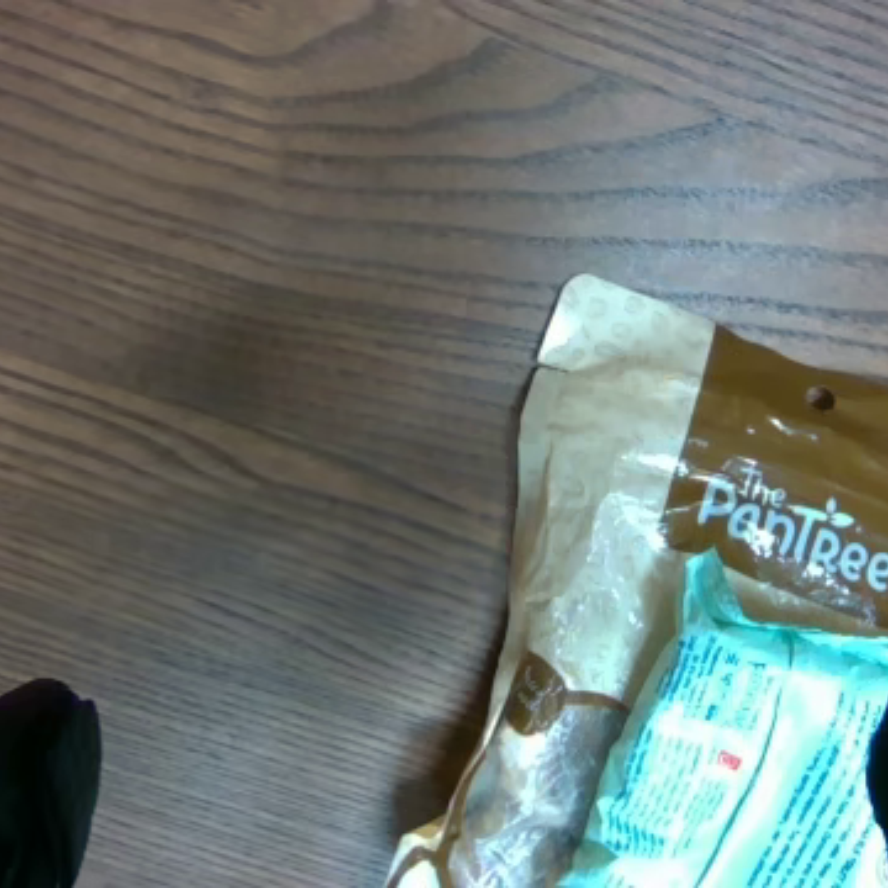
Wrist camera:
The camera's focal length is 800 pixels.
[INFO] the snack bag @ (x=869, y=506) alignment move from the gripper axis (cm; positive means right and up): 10.5, -3.4
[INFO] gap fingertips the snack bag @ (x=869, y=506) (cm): 15.6
